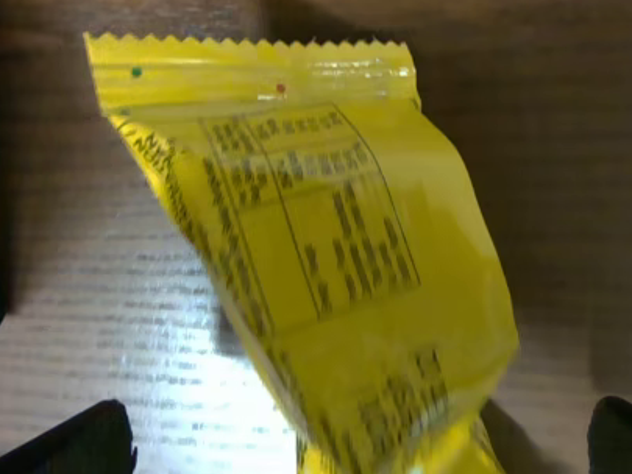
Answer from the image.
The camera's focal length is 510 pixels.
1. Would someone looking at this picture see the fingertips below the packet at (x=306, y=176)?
yes
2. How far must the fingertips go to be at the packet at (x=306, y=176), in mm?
51 mm
